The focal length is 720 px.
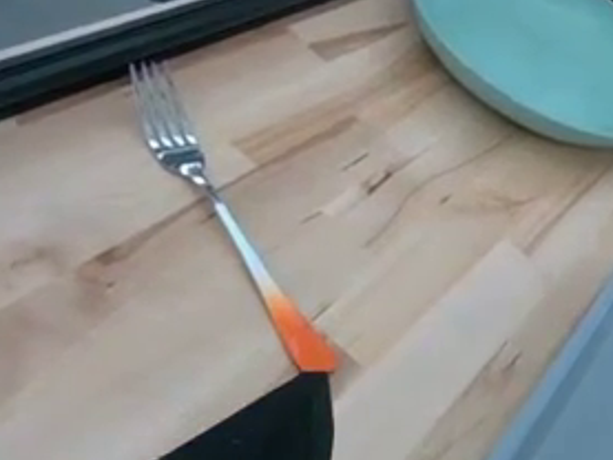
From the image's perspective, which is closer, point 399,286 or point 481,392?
point 481,392

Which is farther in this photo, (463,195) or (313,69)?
(313,69)

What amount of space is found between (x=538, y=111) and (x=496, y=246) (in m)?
0.123

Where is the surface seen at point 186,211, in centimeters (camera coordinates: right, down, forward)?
(-6.1, -0.9, 40.4)

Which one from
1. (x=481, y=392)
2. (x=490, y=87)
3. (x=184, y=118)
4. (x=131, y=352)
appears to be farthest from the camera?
(x=490, y=87)

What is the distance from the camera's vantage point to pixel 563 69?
61.0cm

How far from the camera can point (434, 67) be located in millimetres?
560

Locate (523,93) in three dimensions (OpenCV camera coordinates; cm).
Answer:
(17.5, -11.0, 56.3)

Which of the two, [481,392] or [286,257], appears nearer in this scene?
[481,392]

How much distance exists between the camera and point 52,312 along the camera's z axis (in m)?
0.348

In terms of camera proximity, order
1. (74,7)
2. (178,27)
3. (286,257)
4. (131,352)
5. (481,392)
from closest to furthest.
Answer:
(131,352) → (481,392) → (286,257) → (178,27) → (74,7)

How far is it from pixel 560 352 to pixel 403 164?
0.162 metres

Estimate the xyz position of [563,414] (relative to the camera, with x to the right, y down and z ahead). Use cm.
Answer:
(14.1, 10.2, 37.3)

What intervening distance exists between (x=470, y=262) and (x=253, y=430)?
366 mm

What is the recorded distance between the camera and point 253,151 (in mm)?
447

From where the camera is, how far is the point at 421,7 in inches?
21.95

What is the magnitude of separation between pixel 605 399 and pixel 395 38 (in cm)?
32.4

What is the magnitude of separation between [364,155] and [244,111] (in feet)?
0.258

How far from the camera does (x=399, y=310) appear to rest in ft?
1.300

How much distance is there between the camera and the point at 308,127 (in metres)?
0.474

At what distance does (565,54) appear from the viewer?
0.632m

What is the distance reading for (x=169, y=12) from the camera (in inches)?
19.12

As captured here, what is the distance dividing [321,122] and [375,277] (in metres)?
0.125
